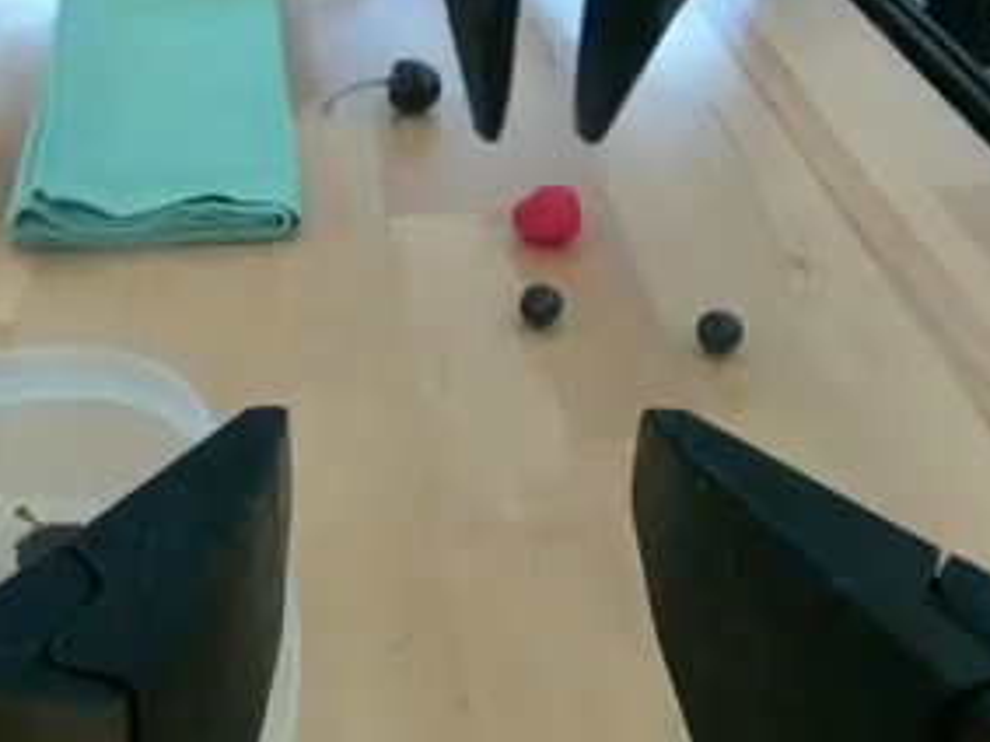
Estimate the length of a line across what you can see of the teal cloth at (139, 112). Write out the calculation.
Actual span ≈ 10.9 cm
Endpoints: (36, 112), (288, 112)
Apparent span = 288 - 36 = 252 px
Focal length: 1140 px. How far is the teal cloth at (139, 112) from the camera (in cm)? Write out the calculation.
Distance = focal length * actual span / apparent span = 1140 * 10.9 / 252 = 49.3 cm
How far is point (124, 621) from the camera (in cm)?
6.6
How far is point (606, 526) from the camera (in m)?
0.339
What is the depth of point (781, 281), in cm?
43.6
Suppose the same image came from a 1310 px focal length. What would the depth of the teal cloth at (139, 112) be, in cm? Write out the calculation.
Distance = focal length * actual span / apparent span = 1310 * 10.9 / 252 = 56.7 cm
